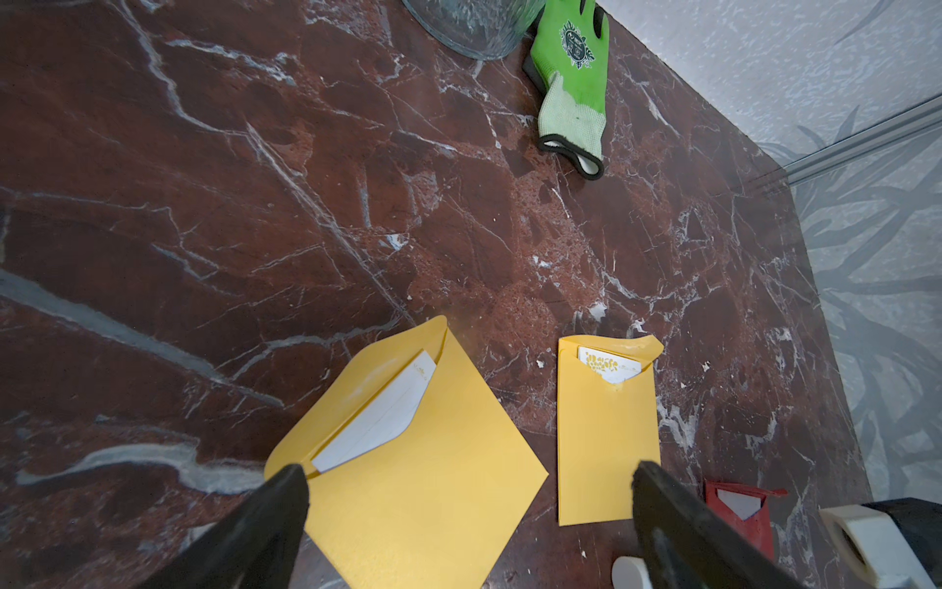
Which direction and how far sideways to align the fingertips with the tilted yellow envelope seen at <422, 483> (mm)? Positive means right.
-24
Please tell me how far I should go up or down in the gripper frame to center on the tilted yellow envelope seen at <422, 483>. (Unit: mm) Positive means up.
-70
